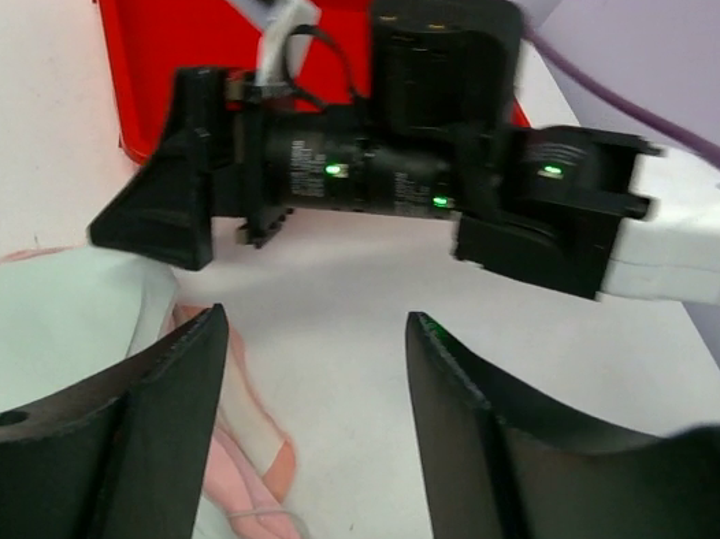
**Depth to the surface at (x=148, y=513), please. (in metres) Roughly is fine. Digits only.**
0.09

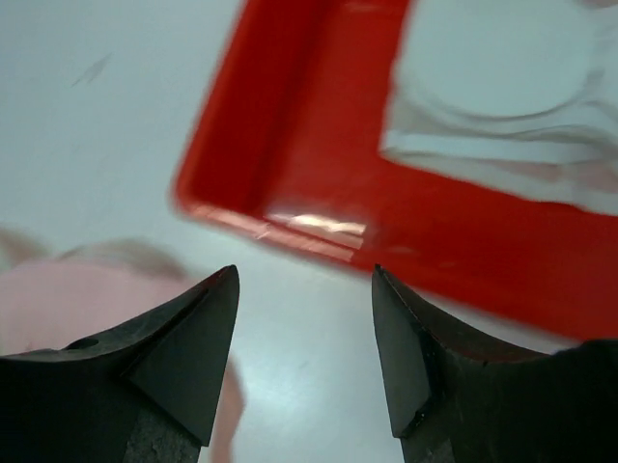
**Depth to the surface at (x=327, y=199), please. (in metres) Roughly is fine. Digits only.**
0.31

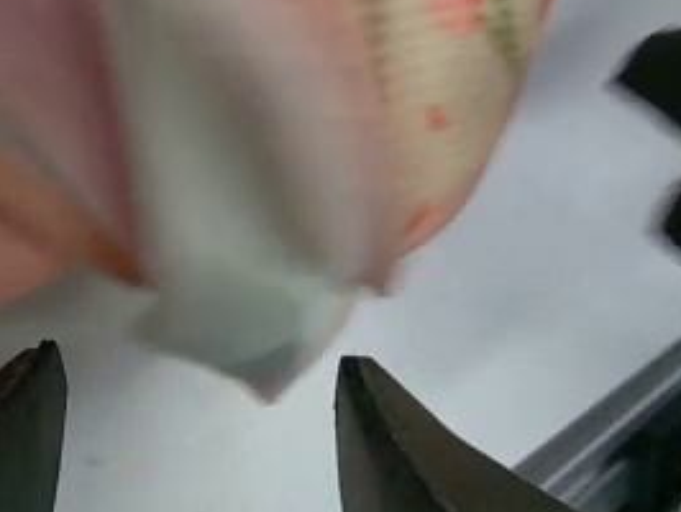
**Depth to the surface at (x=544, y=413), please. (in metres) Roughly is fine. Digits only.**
0.36

